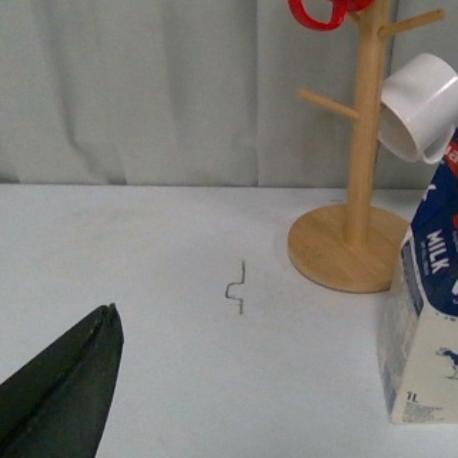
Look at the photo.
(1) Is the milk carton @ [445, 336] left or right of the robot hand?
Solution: Right
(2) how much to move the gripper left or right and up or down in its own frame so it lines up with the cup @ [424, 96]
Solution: Right 3.8 inches; down 3.7 inches
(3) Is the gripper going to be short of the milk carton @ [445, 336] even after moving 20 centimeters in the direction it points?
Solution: No
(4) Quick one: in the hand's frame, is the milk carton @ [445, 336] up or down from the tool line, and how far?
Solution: Down 6.2 inches
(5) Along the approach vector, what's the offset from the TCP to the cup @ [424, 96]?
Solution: About 14.1 inches
